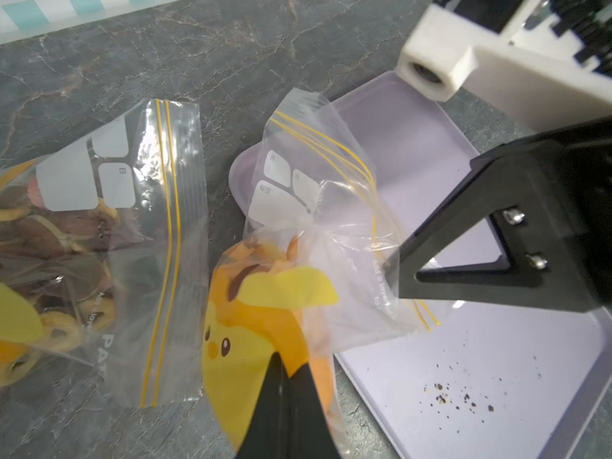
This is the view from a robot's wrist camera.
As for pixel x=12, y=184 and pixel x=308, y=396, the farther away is pixel x=12, y=184.
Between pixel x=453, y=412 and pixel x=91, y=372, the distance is 0.30 meters.
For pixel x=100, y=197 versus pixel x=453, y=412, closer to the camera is pixel x=100, y=197.
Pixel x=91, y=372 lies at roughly 0.18 meters from the camera.
